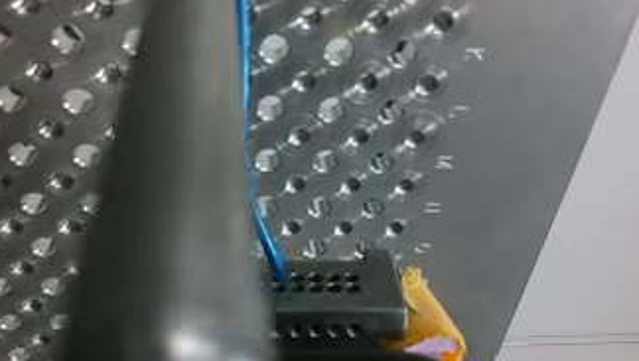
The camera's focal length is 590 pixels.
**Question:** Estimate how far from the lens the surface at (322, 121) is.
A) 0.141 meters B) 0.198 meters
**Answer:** B) 0.198 meters

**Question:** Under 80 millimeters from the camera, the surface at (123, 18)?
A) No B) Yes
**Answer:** A) No

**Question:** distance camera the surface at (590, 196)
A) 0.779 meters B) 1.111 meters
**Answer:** B) 1.111 meters

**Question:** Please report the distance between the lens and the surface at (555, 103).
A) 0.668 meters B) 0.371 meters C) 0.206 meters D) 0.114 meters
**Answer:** C) 0.206 meters

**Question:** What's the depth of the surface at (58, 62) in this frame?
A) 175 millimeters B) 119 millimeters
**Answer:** A) 175 millimeters

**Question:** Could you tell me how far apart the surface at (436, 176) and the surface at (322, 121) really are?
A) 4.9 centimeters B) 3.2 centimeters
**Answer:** A) 4.9 centimeters

